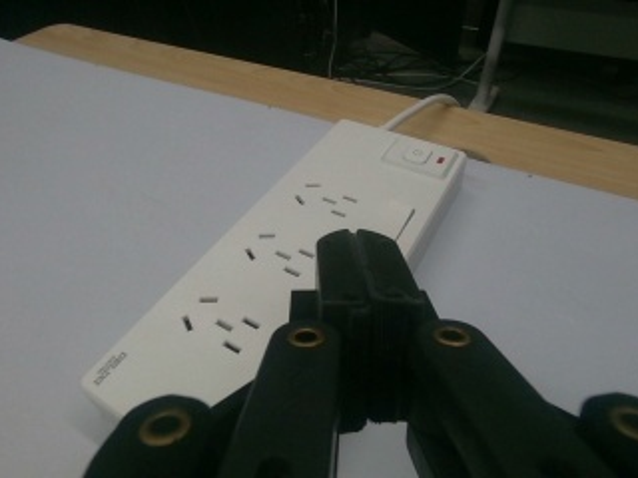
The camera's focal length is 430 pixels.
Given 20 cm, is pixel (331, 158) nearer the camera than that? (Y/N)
N
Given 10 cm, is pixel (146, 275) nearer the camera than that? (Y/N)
N
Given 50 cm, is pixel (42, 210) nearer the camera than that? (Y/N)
Y
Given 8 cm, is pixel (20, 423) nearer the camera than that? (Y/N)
N
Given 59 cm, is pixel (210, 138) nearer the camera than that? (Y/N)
Y
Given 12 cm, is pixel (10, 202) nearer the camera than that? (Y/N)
N
